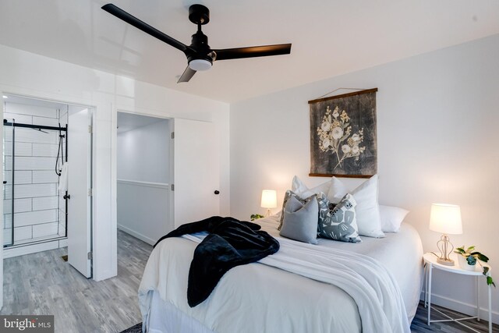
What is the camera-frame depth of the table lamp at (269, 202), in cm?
338.7
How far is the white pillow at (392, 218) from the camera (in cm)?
234.4
